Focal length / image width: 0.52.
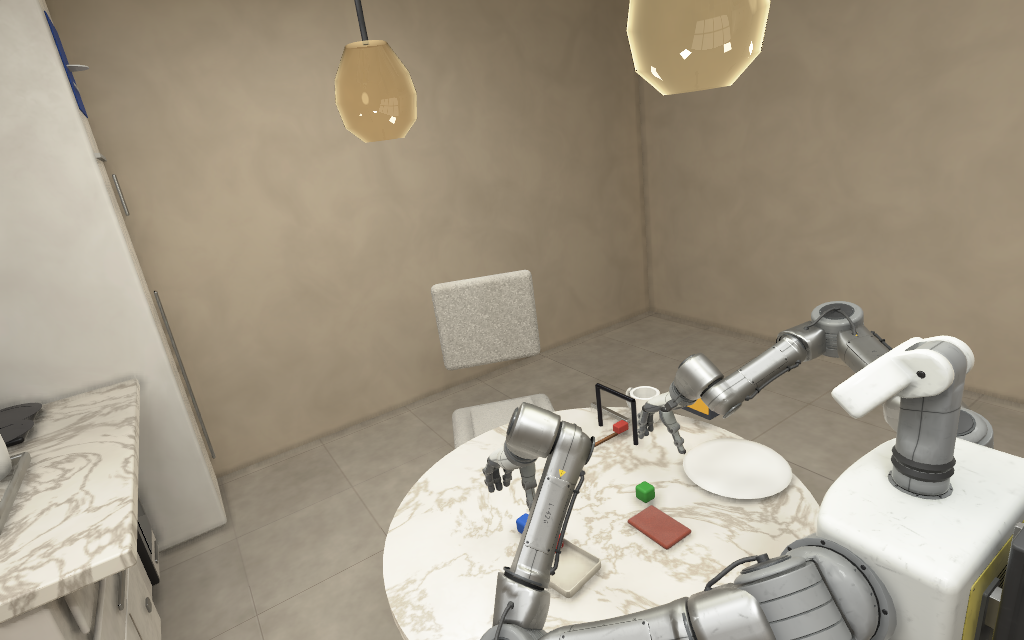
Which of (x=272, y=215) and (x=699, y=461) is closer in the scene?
(x=699, y=461)

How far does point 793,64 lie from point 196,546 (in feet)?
14.35

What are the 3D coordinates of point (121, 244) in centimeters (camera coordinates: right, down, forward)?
(-168.3, -32.5, 234.0)

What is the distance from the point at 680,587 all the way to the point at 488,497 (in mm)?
570

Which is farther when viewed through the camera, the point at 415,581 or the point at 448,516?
the point at 448,516

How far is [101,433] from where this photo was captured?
6.412 feet

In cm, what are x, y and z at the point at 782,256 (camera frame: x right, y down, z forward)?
(191.4, -44.9, 384.0)

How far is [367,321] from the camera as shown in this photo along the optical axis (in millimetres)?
3595

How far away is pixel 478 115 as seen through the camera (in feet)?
12.24

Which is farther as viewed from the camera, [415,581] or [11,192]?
[11,192]

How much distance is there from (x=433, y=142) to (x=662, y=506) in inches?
113.91

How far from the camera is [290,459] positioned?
337.4 cm

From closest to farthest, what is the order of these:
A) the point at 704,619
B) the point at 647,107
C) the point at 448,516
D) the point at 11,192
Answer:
the point at 704,619
the point at 448,516
the point at 11,192
the point at 647,107

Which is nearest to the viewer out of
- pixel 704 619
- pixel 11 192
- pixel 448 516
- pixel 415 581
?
pixel 704 619

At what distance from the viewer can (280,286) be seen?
325.1cm

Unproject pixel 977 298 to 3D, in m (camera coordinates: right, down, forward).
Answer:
(2.544, -0.117, 2.966)

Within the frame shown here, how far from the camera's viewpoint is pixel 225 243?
3044 millimetres

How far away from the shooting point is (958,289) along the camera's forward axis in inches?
119.18

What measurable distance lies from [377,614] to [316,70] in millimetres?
2838

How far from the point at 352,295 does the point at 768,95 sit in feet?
9.97

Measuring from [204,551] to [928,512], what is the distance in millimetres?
2968

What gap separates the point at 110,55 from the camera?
2.61 m

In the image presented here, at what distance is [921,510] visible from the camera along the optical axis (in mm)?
671
